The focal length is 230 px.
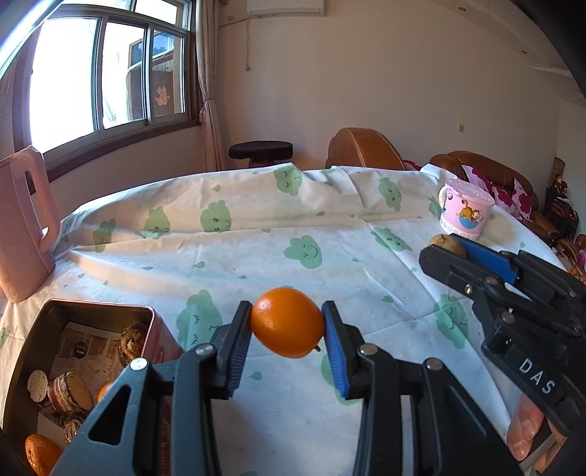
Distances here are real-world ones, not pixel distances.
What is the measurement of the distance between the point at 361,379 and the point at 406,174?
0.42 meters

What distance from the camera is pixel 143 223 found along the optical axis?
0.28m

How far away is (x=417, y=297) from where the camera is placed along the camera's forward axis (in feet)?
0.65

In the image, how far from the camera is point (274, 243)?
0.911 ft

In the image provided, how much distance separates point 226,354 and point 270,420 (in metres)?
0.08

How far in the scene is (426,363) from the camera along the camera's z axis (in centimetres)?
6.2

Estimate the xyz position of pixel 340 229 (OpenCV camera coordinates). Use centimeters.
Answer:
(7.5, -3.0, 30.9)

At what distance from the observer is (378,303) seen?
0.636 ft

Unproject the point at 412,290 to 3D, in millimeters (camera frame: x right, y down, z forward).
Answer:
(131, 42, 206)

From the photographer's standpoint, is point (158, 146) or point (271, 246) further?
point (158, 146)

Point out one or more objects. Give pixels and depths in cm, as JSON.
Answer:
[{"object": "white tablecloth", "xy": [293, 227], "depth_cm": 30.5}, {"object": "brown fruit", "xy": [447, 244], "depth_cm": 10.7}, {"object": "open tin box", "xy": [99, 311], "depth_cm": 13.2}]

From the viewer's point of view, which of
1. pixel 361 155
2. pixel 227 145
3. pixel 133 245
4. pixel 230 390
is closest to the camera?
pixel 230 390

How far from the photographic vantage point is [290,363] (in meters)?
0.15

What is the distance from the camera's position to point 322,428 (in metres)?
0.11

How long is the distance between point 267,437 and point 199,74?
93.80 inches

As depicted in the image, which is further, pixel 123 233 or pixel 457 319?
pixel 123 233

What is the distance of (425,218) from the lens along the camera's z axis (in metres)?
0.35

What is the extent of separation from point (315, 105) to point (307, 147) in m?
0.47
